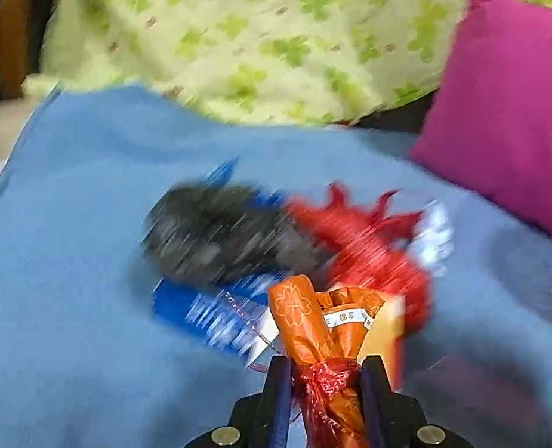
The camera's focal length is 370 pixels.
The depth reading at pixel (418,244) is 0.343 m.
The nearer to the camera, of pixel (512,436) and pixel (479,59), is pixel (512,436).
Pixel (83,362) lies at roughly 0.246 m from the camera.
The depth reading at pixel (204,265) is 0.265 m.
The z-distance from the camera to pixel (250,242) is 0.264 m.
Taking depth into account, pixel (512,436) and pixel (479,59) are 0.539 m apart.
